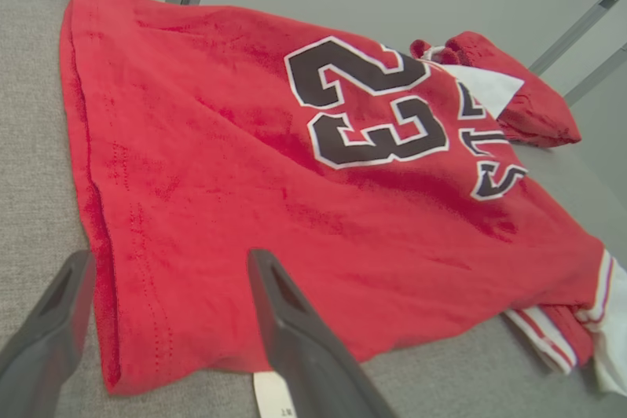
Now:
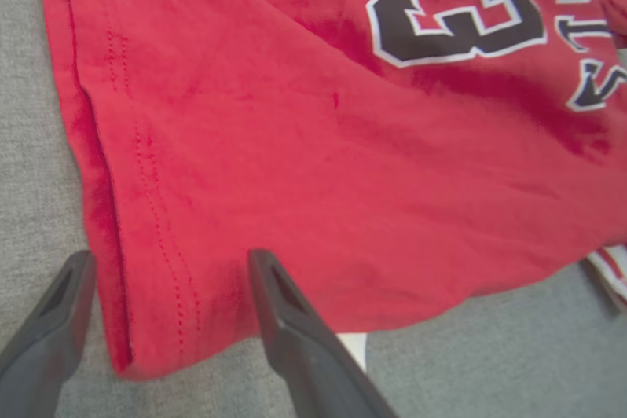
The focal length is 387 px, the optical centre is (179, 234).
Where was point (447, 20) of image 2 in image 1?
[370, 134]
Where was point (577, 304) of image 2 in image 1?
[507, 361]
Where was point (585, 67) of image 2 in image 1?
[482, 167]
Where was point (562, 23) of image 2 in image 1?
[465, 133]
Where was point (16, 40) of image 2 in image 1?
[46, 147]
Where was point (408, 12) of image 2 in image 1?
[339, 128]
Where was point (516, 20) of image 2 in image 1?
[424, 133]
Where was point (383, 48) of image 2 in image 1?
[321, 155]
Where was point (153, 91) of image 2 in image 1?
[145, 185]
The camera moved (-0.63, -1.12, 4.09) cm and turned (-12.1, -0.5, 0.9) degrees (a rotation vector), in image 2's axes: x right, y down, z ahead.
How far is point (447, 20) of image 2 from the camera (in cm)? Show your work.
Same point in image 1: (370, 134)
Lens distortion: too large to triangulate
Depth by eye ≈ 16.8 cm
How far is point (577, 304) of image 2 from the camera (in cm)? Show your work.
Same point in image 1: (507, 361)
Lens distortion: too large to triangulate
Depth by eye ≈ 18.4 cm
